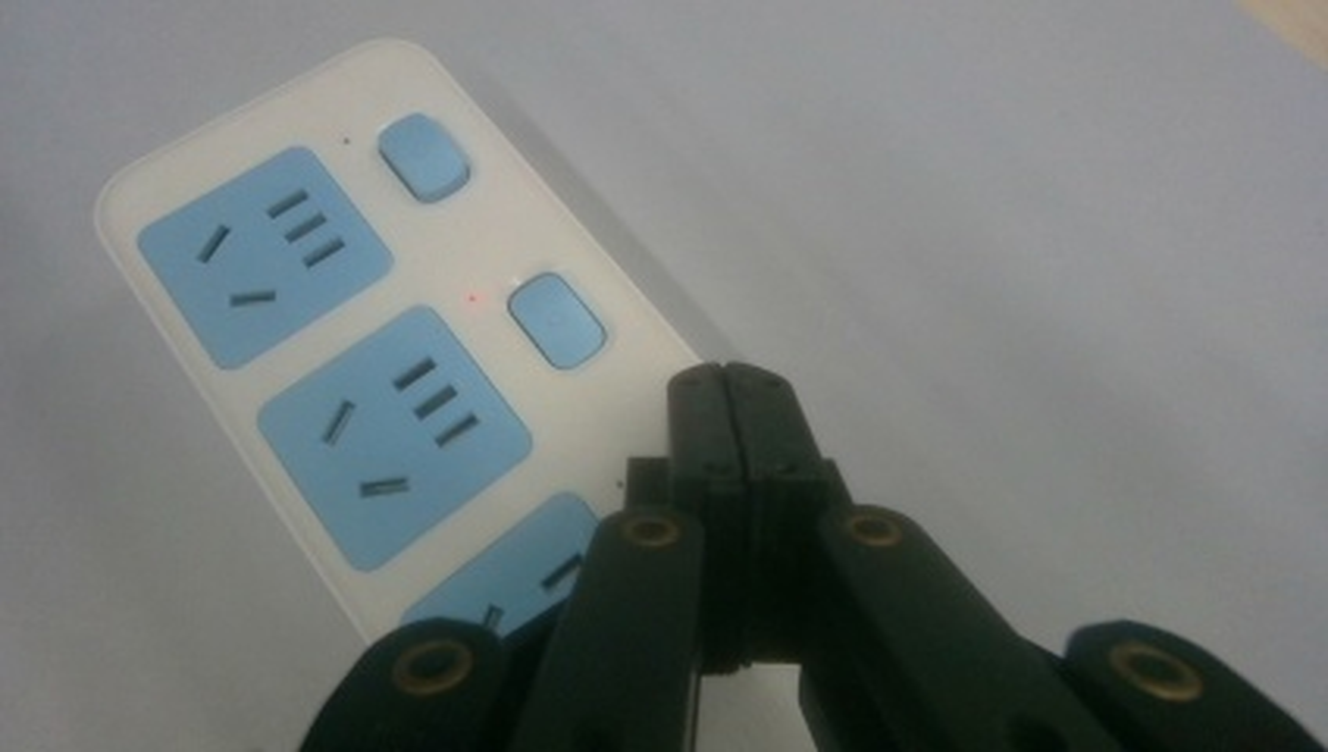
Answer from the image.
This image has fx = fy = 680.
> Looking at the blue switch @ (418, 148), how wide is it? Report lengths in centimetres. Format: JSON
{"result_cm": 1.2}
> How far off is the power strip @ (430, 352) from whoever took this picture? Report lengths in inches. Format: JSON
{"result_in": 4.6}
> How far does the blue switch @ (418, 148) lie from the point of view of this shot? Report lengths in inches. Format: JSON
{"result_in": 5.0}
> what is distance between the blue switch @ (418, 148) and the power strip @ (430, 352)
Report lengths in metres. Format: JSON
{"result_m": 0.041}
